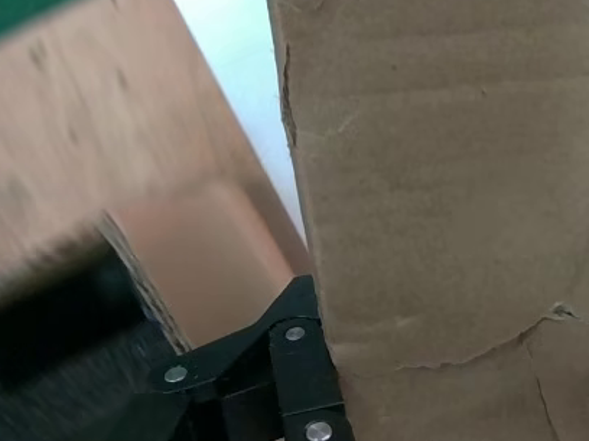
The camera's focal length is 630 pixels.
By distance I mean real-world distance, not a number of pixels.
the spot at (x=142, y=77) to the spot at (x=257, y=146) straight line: 8 centimeters
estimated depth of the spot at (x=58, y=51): 42 centimeters
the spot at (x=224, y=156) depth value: 42 centimeters
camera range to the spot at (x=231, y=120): 41 centimeters
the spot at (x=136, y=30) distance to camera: 41 centimeters
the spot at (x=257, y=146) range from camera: 41 centimeters
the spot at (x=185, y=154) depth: 42 centimeters
